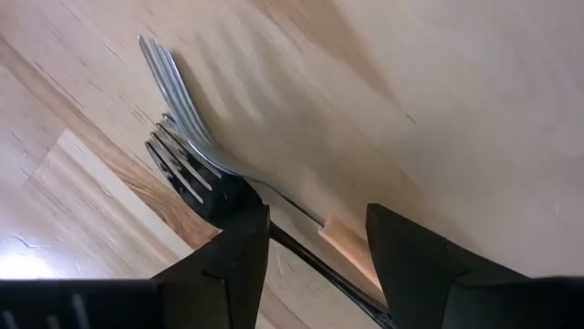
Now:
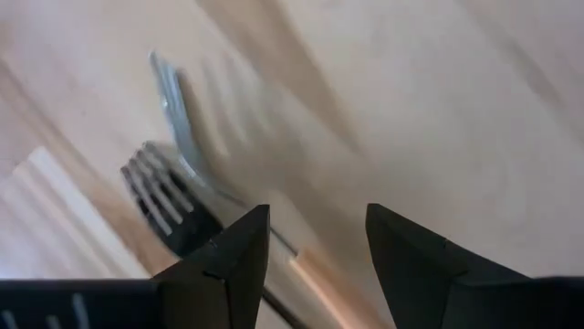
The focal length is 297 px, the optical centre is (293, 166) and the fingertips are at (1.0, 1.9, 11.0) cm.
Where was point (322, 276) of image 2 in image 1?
[354, 241]
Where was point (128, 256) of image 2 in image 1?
[167, 230]
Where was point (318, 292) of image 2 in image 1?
[352, 256]
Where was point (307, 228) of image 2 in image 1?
[332, 194]
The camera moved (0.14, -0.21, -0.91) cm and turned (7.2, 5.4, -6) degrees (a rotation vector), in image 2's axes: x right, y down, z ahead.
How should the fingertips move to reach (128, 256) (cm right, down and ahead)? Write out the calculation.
Same point in image 1: (167, 230)
Lens distortion: small
With the camera's turn undone = (167, 230) rotated by (-7.2, -5.4, 6) degrees = (119, 258)
Shift in x = 119 - 128 = -9 px, too small to triangulate
Depth ≈ 13.4 cm
Right of the camera ≈ -7.6 cm
Down from the camera ≈ 4.1 cm
From the fingertips = (right, down, depth) - fingertips = (-7.6, 4.1, 13.4) - (1.0, 1.9, 11.0) = (-8.6, 2.2, 2.4) cm
Between the fingers? no
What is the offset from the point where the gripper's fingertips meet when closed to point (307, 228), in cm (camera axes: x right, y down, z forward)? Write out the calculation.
Same point in image 1: (332, 194)
Lens distortion: small
With the camera's turn undone = (332, 194) rotated by (-7.2, -5.4, 6) degrees = (299, 234)
Shift in x = 299 - 307 = -8 px, too small to triangulate
Depth ≈ 13.0 cm
Right of the camera = (x - centre x) * depth / focal length = (307 - 293) * 13.0 / 297 = 0.6 cm
Down from the camera = (y - centre y) * depth / focal length = (228 - 166) * 13.0 / 297 = 2.7 cm
From the fingertips = (right, down, depth) - fingertips = (0.6, 2.7, 13.0) - (1.0, 1.9, 11.0) = (-0.4, 0.8, 2.0) cm
Between the fingers? no
